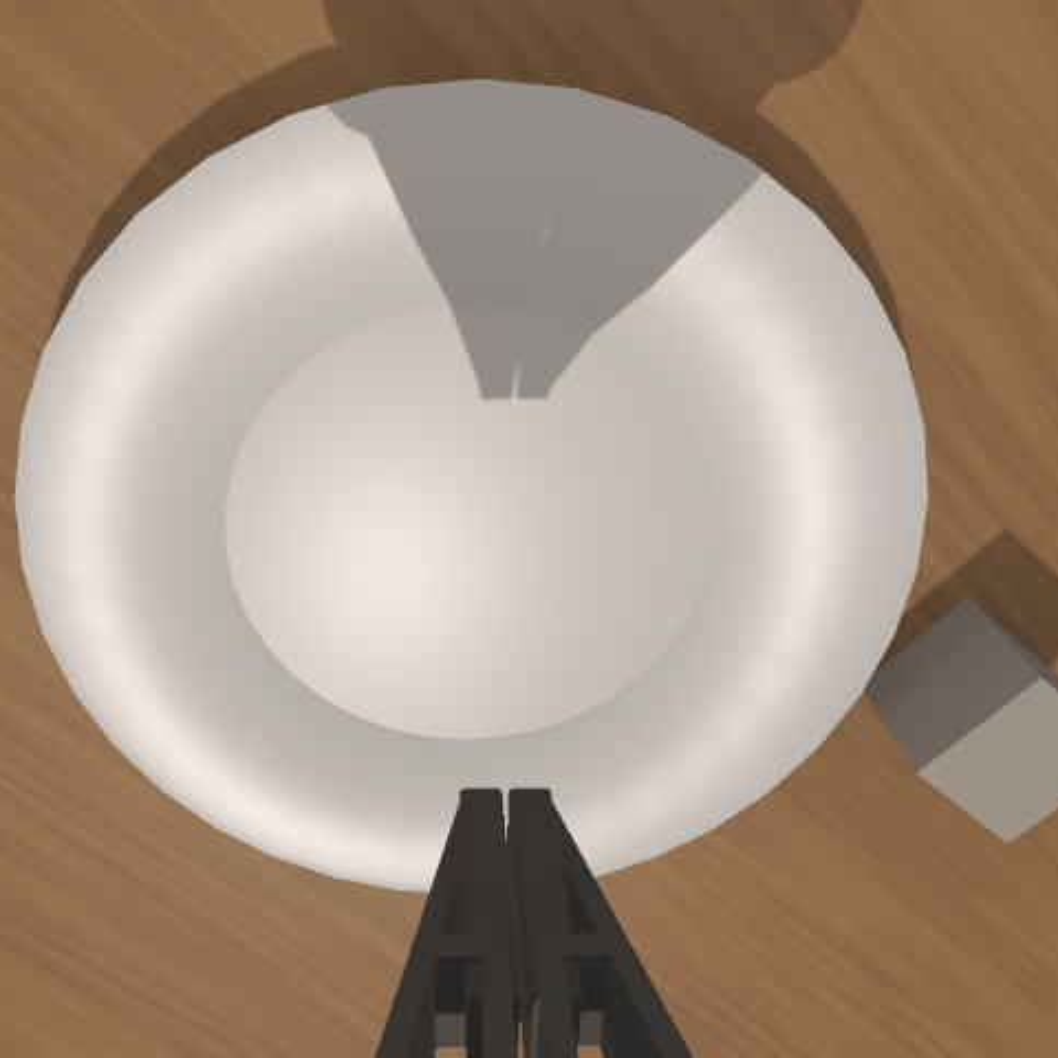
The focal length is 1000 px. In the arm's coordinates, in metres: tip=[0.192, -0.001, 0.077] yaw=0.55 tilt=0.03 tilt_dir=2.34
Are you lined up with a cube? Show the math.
Cube: at (990, 724)
Spot straight below the gripper: (482, 565)
Error right in the image: about 0.106 m
Error up in the image: about -0.023 m
Image right, in the arm's axes = (cos(yaw), sin(yaw)) = (cos(0.55), sin(0.55)) = (0.853, 0.523)
Image up, in the arm's axes = (-sin(yaw), cos(yaw)) = (-0.523, 0.853)
Move = error right * image right + error up * image up = 0.106 * (0.853, 0.523) + (-0.023) * (-0.523, 0.853) = (0.102, 0.036) m
Goal = tip + move = (0.192, -0.001) + (0.102, 0.036) = (0.294, 0.035) m
Length of the move = sqrt(0.102^2 + 0.036^2) = 0.108 m
Lined up (within 0.02 m)? 0.108 >= 0.02, so no
